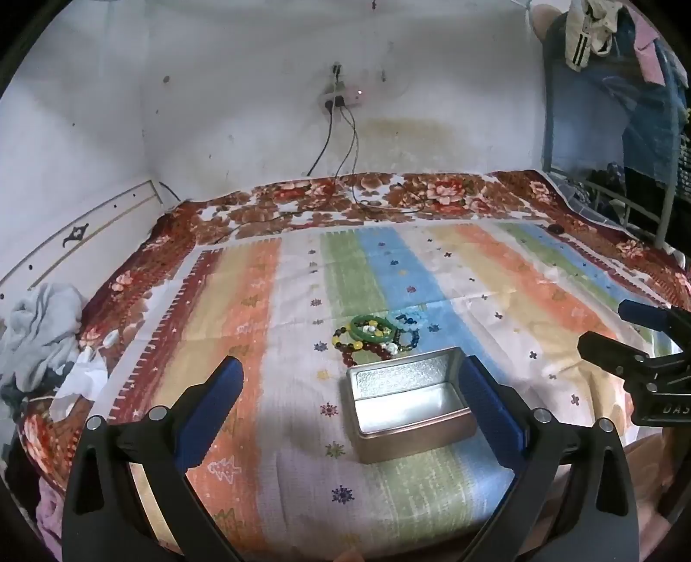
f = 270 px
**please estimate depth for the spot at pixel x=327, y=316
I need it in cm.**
Roughly 46.9 cm

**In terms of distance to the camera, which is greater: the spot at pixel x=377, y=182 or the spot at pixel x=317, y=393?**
The spot at pixel x=377, y=182

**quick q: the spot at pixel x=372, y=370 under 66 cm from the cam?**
Yep

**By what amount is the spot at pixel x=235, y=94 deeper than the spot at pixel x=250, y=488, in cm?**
Roughly 70.1 cm

